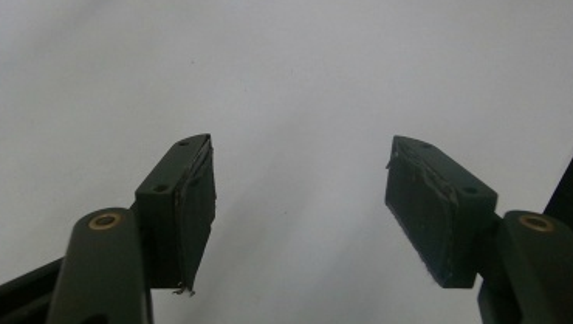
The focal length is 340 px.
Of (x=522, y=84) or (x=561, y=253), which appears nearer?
(x=561, y=253)

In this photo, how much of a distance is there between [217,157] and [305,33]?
0.272 feet

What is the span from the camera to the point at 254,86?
168mm

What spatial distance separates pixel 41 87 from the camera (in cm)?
15.1

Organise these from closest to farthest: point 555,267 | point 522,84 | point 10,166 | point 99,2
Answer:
point 555,267
point 10,166
point 99,2
point 522,84

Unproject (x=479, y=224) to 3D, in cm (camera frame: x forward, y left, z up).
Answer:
(7.7, -4.4, -1.4)

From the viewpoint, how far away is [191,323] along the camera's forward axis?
0.134 metres

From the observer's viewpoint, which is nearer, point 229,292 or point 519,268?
point 519,268

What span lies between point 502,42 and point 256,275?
0.193m

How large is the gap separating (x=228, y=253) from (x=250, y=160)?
0.043m

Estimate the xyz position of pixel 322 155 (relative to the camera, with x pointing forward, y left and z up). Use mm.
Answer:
(163, -17, 3)

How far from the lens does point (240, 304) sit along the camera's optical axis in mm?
139

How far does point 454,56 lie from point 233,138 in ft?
0.440

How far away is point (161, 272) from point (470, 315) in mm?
144

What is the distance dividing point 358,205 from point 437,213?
0.076 metres

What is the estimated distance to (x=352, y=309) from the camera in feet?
0.480

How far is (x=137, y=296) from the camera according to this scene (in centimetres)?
5.4

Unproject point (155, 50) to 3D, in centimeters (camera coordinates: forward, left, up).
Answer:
(16.5, 6.5, 5.5)

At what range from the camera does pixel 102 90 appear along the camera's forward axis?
0.155m

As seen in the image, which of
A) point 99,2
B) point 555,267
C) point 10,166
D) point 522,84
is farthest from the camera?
point 522,84

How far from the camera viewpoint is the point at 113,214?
2.92 inches

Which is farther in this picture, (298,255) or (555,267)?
(298,255)

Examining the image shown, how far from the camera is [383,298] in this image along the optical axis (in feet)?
0.491
